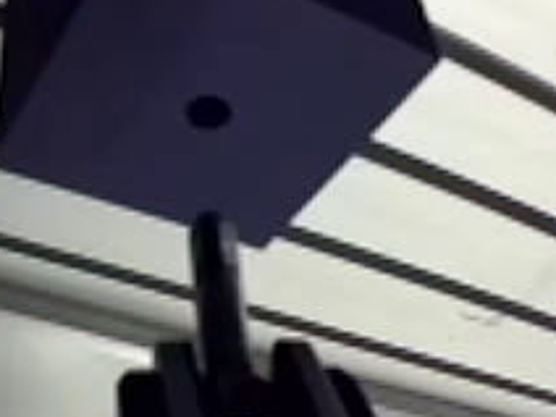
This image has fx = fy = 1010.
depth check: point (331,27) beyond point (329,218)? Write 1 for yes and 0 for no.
0

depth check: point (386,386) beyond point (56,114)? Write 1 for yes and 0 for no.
1

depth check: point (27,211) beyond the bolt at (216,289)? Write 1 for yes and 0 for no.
1

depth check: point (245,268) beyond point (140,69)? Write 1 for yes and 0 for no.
1

